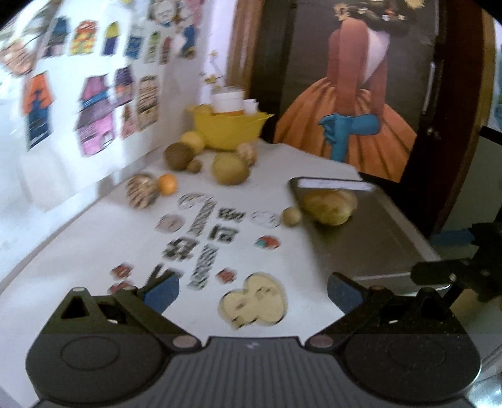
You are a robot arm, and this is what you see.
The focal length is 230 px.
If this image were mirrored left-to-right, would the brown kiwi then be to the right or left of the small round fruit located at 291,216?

right

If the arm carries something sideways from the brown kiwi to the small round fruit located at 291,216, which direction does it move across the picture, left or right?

right

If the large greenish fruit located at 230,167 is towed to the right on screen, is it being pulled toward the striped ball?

no

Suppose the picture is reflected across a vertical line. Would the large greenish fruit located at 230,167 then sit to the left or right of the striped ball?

left

